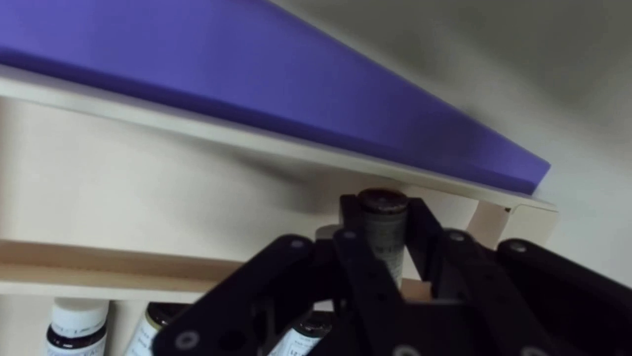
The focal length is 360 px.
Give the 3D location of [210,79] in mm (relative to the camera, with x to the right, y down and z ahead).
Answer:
(-46, -43, 156)

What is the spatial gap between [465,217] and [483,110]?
0.065 meters

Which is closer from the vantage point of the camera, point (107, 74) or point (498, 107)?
point (107, 74)

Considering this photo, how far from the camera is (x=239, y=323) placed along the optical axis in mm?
86

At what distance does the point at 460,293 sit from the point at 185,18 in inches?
5.56

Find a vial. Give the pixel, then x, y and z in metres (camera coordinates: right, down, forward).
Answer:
(384,237), at (0.029, 0.025, 0.154)

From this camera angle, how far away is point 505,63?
19.6cm

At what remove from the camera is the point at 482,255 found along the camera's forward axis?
11.4 centimetres

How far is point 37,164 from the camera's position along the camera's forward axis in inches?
5.89

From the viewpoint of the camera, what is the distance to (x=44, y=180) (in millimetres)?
153

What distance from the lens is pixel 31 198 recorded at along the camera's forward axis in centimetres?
15.4

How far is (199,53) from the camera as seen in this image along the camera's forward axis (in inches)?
5.97

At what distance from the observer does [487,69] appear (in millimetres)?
195

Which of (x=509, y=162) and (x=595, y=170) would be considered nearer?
(x=509, y=162)

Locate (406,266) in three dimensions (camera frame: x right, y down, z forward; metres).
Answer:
(0.055, 0.054, 0.225)

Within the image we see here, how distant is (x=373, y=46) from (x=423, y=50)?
27 millimetres

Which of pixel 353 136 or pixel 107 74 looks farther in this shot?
pixel 353 136

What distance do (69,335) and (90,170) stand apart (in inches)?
2.96
